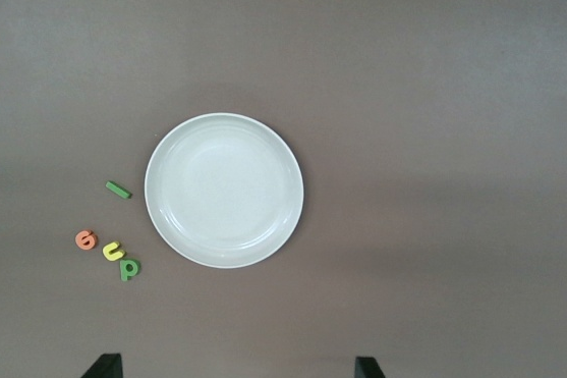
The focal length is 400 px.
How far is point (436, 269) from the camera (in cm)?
54.4
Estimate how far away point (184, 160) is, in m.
0.499
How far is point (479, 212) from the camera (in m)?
0.520
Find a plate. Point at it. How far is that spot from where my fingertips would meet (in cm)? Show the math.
Where the fingertips would meet: at (242, 365), depth ≈ 16.4 cm
Plate: at (223, 186), depth ≈ 50.9 cm
Ahead = object depth - fingertip depth = 50.9 - 16.4 = 34.5 cm
Right of the fingertips ≈ -4.7 cm
Down from the fingertips ≈ -10.5 cm
Total distance = sqrt(ahead^2 + right^2 + down^2) = sqrt(34.5^2 + (-4.7)^2 + (-10.5)^2) = 36.4 cm
